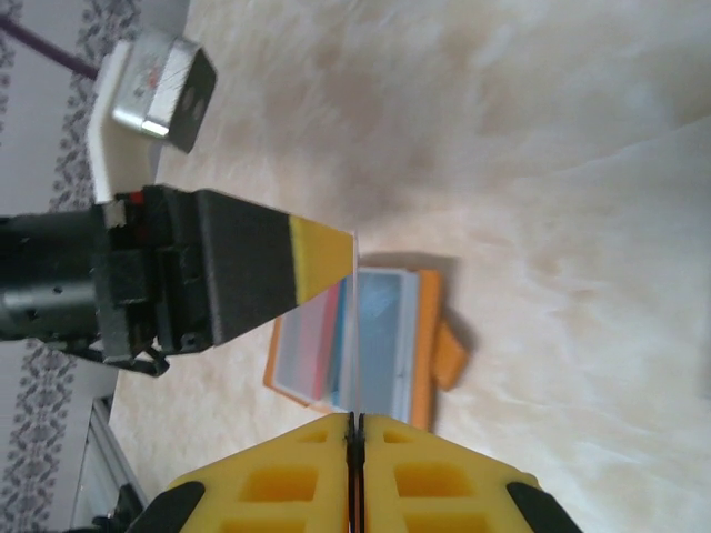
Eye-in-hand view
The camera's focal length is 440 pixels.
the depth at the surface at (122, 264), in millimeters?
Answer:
154 mm.
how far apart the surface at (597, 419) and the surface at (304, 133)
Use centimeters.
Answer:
28.4 cm.
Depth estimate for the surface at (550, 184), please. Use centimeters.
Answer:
20.4 cm.
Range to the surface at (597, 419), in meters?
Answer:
0.179 m.
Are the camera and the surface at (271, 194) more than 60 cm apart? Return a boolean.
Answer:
False
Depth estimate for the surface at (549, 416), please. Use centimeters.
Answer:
19.3 cm.
